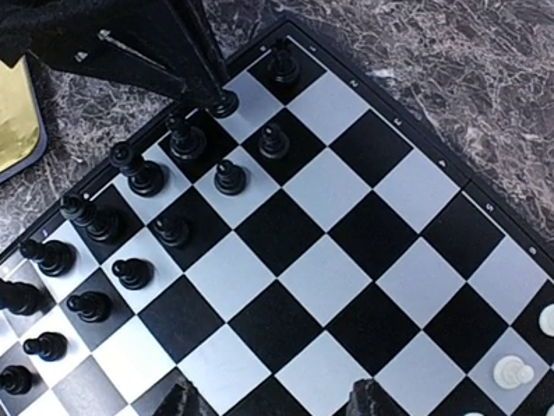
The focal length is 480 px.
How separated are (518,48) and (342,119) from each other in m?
0.133

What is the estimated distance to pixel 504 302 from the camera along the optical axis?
211mm

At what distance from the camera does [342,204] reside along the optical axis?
0.755 feet

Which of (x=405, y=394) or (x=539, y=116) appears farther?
(x=539, y=116)

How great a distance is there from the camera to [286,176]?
23.6cm

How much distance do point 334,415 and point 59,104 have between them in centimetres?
24.1

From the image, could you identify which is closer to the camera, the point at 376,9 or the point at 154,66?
the point at 154,66

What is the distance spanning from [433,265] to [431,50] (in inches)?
5.24

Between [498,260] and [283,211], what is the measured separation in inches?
4.28

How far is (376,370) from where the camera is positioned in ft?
0.681

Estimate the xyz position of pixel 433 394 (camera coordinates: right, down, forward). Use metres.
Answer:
(0.071, 0.087, 0.202)

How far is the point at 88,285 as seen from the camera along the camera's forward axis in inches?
8.97

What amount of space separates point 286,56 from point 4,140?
7.38 inches

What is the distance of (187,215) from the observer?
23.4 centimetres

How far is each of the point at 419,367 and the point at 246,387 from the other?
79mm

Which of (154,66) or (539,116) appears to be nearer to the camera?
(154,66)

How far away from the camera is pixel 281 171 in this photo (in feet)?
0.778

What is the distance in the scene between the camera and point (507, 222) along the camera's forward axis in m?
0.221

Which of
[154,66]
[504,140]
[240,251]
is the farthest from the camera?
[504,140]

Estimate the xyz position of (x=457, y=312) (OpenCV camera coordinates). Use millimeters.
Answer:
(84, 50, 212)

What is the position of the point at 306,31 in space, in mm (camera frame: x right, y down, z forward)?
(17, -100, 259)

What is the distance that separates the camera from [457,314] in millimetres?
211

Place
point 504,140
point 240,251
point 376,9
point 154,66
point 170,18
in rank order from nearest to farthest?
point 170,18, point 154,66, point 240,251, point 504,140, point 376,9
